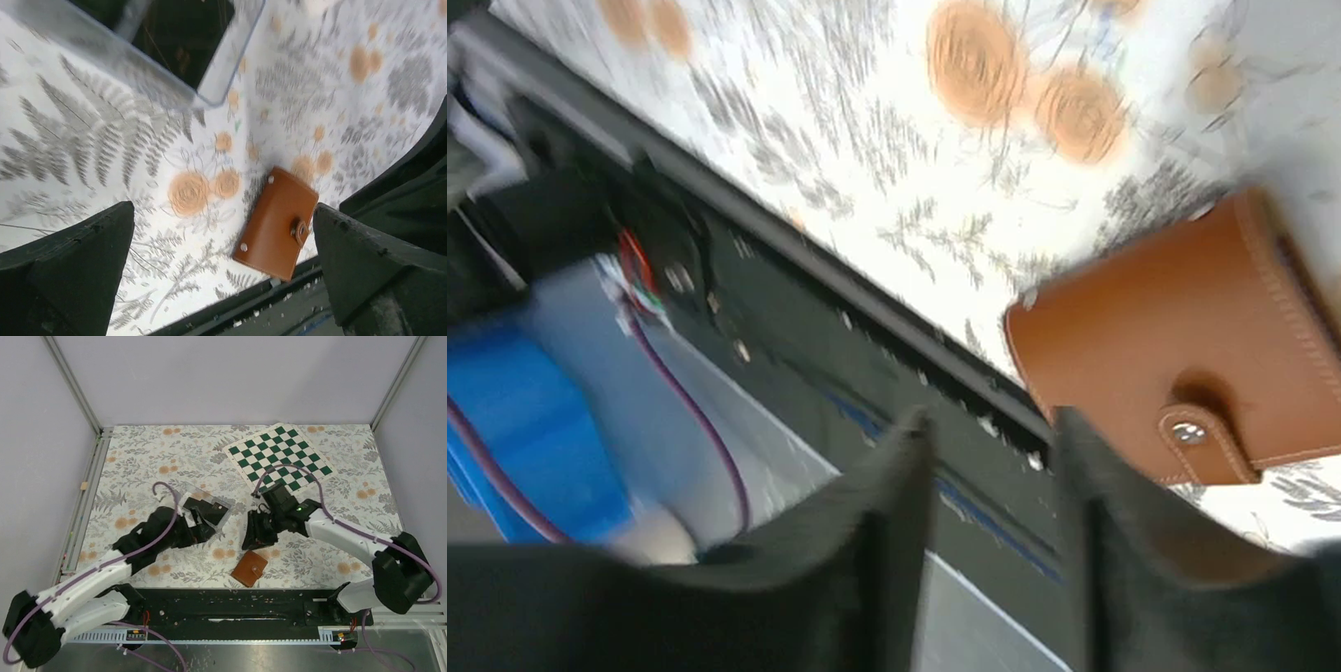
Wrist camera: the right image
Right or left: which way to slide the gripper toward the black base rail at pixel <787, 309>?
Left
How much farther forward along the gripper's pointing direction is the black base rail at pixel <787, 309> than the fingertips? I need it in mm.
166 millimeters
